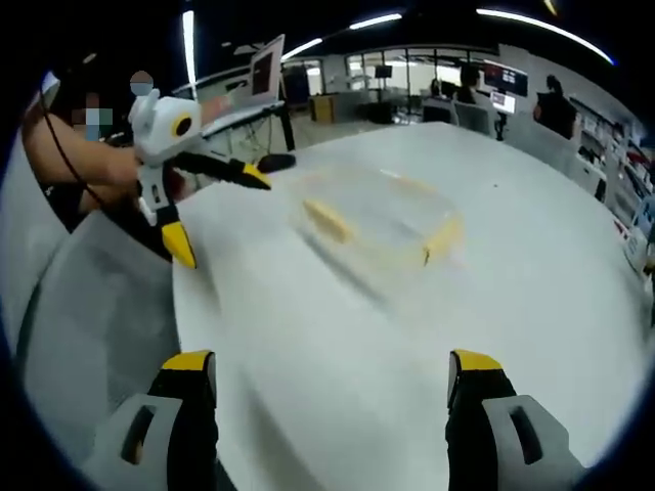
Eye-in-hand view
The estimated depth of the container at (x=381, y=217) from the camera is 298 millimetres.
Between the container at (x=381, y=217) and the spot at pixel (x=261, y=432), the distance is 290 millimetres.
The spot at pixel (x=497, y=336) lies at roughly 148 millimetres from the camera.
